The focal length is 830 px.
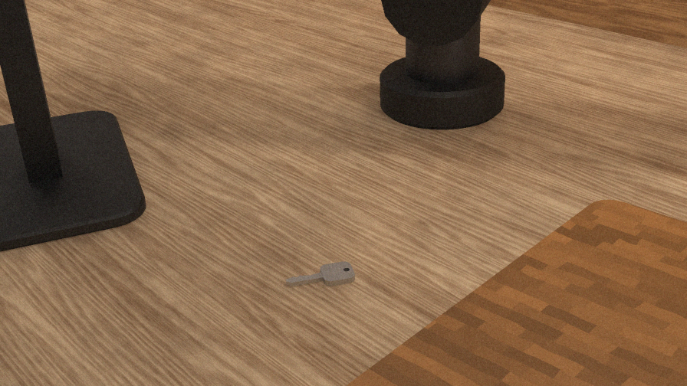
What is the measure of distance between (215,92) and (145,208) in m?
0.24

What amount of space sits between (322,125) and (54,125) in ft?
0.79

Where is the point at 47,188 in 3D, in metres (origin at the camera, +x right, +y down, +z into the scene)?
(-0.224, -0.003, 0.630)

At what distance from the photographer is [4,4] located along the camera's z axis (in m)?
0.58

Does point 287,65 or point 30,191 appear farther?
point 287,65

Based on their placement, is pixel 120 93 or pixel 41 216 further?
pixel 120 93

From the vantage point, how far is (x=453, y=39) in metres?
0.69

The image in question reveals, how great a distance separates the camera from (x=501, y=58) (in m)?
0.88

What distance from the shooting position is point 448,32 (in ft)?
2.24

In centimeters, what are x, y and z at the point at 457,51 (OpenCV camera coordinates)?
(9.7, -12.1, 71.0)

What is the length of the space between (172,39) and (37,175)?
39.2 cm

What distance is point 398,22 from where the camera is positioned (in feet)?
2.28

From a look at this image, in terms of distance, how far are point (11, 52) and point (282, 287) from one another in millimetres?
267

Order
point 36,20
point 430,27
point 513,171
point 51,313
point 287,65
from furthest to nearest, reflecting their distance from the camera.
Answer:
point 36,20 > point 287,65 > point 430,27 > point 513,171 > point 51,313

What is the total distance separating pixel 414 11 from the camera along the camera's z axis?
26.96 inches

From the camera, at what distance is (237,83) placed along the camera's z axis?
845 mm

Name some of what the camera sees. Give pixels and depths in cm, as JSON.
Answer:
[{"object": "key", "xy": [327, 275], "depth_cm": 52.0}]

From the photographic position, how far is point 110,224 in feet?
1.93
